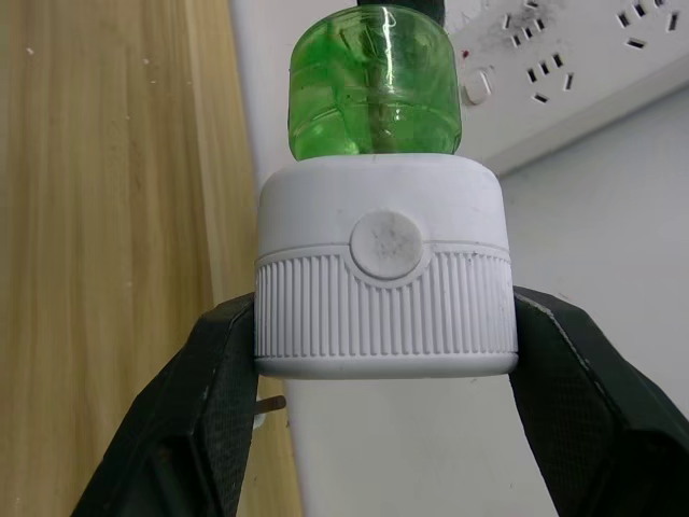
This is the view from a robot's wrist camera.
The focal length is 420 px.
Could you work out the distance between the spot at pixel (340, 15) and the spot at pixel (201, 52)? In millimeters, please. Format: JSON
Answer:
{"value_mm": 339}
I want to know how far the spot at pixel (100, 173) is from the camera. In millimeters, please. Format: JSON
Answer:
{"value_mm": 269}
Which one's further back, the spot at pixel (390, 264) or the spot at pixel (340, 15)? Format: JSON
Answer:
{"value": "spot at pixel (340, 15)"}
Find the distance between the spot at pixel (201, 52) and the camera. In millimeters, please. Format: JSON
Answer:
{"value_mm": 391}
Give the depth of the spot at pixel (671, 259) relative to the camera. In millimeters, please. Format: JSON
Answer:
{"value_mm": 186}
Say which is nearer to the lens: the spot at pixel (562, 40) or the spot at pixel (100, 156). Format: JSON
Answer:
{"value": "spot at pixel (562, 40)"}
